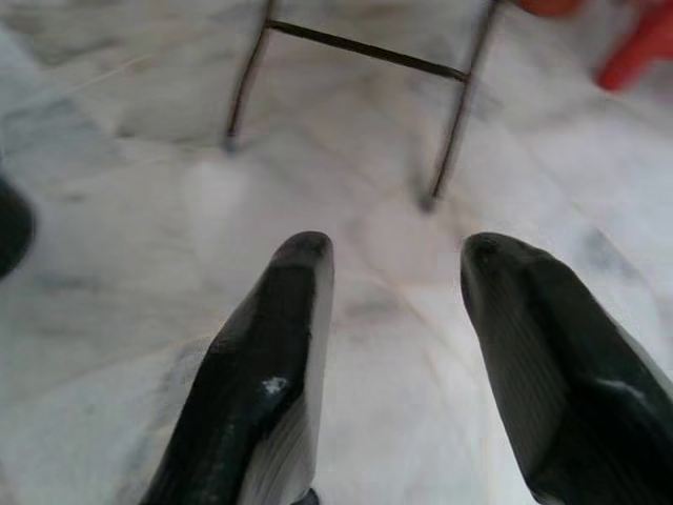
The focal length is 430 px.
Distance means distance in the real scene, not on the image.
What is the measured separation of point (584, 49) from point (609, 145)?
266mm

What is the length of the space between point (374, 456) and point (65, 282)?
64.1 cm

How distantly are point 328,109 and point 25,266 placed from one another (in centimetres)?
66.9

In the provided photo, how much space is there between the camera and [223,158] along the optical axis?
2.834 feet

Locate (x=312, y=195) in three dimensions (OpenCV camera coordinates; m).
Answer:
(-0.035, -0.094, 0.830)

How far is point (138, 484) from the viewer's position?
62.6cm

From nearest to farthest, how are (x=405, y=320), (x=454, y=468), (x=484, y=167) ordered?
1. (x=454, y=468)
2. (x=405, y=320)
3. (x=484, y=167)

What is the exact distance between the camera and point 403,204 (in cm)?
82.6

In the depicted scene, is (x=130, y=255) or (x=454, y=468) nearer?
(x=454, y=468)

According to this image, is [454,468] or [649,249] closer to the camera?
[454,468]

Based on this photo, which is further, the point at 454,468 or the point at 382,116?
the point at 382,116

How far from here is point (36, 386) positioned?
73.6 cm

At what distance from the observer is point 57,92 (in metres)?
0.924

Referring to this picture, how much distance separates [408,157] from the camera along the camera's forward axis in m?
0.862

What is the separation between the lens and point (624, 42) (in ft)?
2.845

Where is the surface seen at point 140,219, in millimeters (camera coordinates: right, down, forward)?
(-370, -46, 829)

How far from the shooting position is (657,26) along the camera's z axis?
0.799 m

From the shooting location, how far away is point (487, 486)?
2.060 ft

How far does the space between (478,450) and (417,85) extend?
2.372ft

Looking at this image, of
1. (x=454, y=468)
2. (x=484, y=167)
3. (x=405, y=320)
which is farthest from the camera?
(x=484, y=167)

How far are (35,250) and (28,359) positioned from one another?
0.203 metres

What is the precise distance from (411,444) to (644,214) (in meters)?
0.640

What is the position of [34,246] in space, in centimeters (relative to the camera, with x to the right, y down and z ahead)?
(-56.8, 0.8, 81.7)
